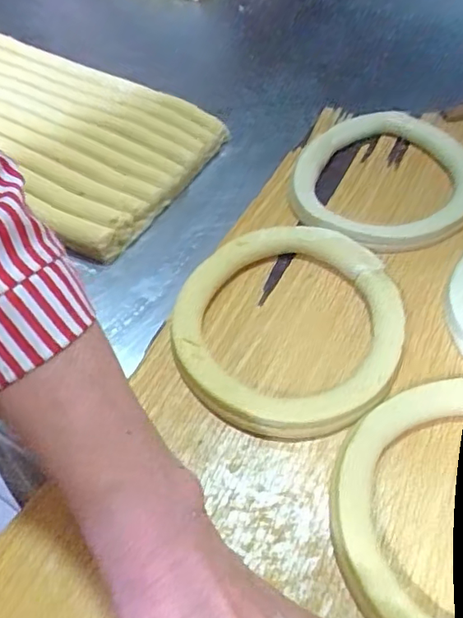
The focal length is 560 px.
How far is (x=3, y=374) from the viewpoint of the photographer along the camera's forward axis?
22.1 cm

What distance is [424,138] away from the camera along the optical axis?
0.478 meters

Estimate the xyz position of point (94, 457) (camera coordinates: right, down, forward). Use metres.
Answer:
(-0.053, 0.058, 0.218)

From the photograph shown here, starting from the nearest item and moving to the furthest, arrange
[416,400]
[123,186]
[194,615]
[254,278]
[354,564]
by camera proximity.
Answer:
1. [194,615]
2. [354,564]
3. [416,400]
4. [254,278]
5. [123,186]

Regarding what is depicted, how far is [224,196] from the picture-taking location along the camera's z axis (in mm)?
468

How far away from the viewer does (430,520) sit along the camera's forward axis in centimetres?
30.6

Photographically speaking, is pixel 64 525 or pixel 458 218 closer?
pixel 64 525

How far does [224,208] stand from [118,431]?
0.267 meters

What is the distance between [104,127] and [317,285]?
256mm

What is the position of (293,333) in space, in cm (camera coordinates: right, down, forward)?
(4.2, 1.7, 38.1)

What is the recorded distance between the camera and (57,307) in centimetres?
22.8

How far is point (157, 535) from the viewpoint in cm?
22.1

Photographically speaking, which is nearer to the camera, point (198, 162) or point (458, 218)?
point (458, 218)

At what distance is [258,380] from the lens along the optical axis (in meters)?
0.358

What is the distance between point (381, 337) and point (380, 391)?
42 millimetres

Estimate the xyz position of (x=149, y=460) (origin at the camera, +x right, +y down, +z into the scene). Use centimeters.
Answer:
(-3.5, 6.4, 23.5)

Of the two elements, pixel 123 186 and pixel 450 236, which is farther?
pixel 123 186

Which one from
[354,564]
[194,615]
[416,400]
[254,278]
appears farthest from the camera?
[254,278]

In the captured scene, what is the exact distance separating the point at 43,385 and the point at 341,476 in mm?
180

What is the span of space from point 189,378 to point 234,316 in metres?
0.060

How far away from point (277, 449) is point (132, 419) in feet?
0.413

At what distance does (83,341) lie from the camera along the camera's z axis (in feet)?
0.759

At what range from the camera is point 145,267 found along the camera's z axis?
1.397 feet
